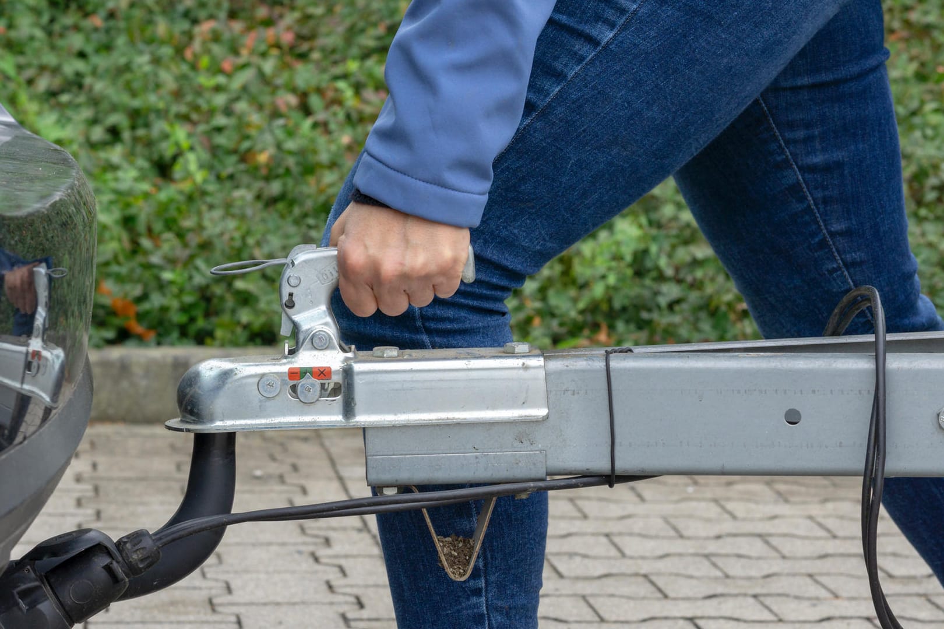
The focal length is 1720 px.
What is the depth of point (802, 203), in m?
1.730
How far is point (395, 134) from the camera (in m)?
1.366
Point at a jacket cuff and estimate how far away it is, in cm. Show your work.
Location: (418, 194)
Endpoints: (356, 173), (481, 216)
Span in the image = √((481 − 356)² + (216 − 173)²) = 132 px
Real span ≈ 10.5 cm
Depth = focal length × real span / span in the image = 1720 × 10.5 / 132 = 136.8 cm
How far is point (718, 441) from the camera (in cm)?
137.7
